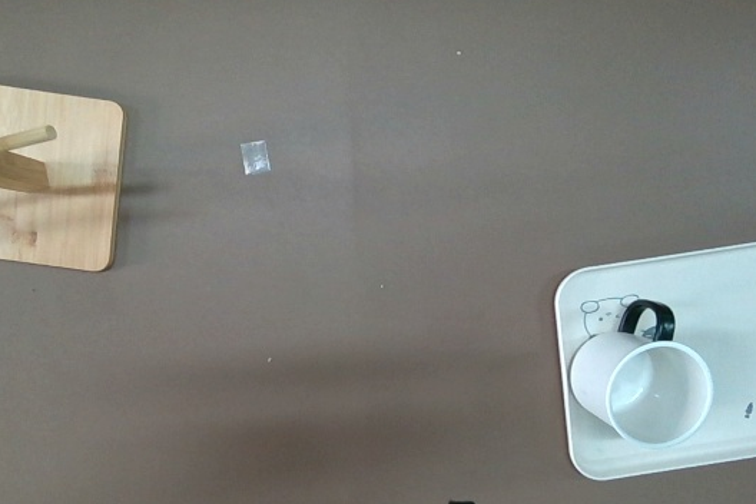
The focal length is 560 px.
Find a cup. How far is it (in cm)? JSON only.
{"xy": [643, 385], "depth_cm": 56.0}
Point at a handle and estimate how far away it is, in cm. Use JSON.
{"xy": [663, 314], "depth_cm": 52.2}
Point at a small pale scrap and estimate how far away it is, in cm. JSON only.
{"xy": [255, 158], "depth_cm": 52.7}
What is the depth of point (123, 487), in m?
0.559
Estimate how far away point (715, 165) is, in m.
0.538
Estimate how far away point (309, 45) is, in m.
0.517
